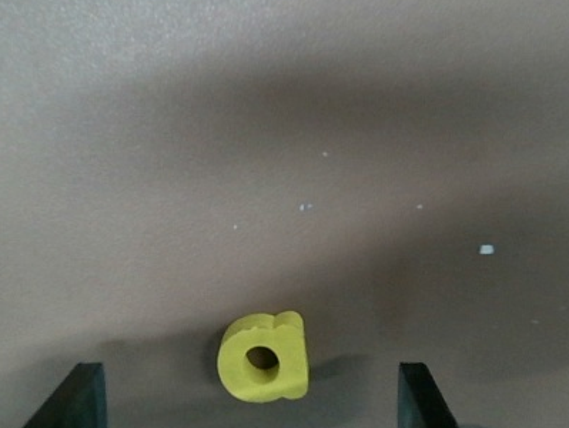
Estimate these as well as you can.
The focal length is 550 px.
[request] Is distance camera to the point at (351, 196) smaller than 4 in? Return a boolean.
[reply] False
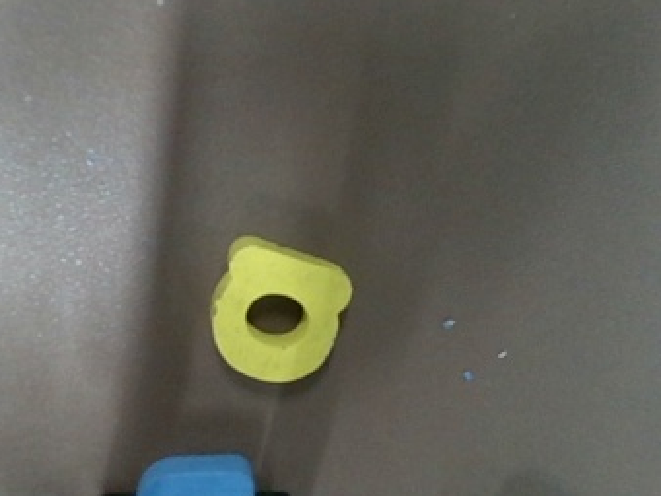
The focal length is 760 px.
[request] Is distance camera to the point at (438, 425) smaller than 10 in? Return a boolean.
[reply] True
